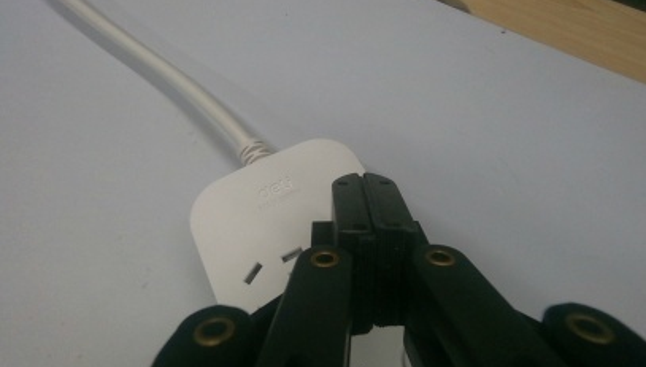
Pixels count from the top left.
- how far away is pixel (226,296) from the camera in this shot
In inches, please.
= 4.4
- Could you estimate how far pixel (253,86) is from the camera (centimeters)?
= 18.8
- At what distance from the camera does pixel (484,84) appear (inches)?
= 7.5
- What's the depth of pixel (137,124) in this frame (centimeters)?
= 17.7
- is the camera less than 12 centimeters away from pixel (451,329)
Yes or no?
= yes
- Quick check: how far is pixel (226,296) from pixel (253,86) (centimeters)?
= 11.8
